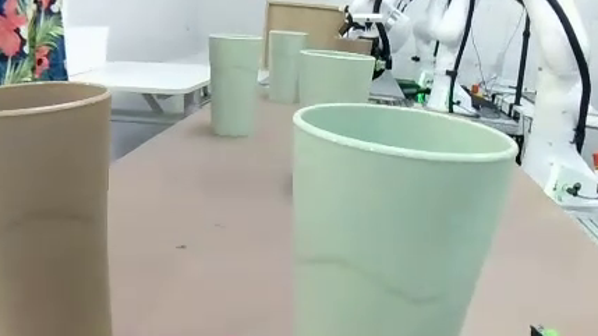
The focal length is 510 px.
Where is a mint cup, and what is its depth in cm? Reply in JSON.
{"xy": [400, 280], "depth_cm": 17.7}
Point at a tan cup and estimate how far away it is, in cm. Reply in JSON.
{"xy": [27, 239], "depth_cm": 18.6}
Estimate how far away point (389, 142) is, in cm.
24.1
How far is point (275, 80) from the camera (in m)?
1.13
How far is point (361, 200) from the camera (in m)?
0.17
